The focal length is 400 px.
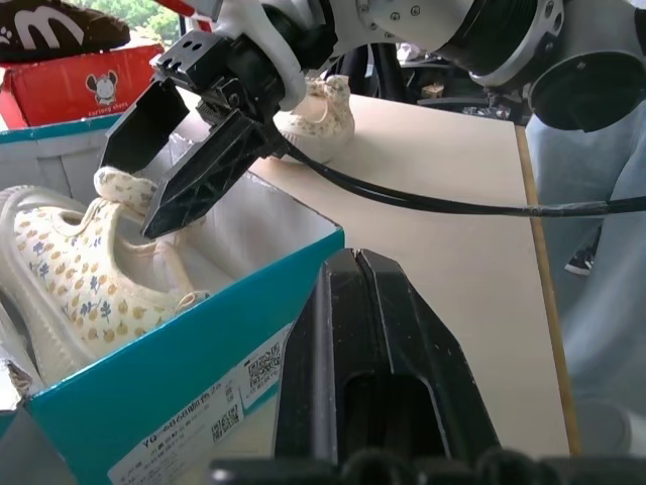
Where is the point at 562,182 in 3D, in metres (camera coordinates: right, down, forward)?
(0.439, -0.113, 0.731)

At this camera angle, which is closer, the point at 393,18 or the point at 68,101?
the point at 393,18

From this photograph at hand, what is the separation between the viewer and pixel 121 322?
0.166 meters

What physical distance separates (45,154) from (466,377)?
304 mm

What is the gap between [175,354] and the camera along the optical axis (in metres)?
0.143

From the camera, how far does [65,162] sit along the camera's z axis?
0.908 ft

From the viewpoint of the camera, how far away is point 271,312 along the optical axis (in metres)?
0.174

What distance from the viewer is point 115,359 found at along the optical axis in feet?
0.401

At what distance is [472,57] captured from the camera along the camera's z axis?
24.0cm

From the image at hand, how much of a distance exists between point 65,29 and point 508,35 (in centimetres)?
46.1

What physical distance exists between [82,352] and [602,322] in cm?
85.2

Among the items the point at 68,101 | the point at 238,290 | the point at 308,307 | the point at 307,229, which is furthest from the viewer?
the point at 68,101

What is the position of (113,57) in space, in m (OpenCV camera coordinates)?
(-0.258, -0.230, 0.486)

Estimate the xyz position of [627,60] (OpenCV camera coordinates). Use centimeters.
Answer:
(17.1, -10.4, 22.4)

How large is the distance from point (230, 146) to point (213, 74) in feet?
0.117

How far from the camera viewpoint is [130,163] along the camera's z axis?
219mm

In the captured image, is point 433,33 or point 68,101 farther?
point 68,101

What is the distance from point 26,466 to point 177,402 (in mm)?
48

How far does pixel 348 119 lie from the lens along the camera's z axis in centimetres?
49.3

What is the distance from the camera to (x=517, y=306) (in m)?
0.280

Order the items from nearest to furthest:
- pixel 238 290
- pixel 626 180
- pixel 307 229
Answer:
pixel 238 290 < pixel 307 229 < pixel 626 180

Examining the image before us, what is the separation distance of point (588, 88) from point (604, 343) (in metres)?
0.686

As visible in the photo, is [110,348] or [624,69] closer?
[110,348]
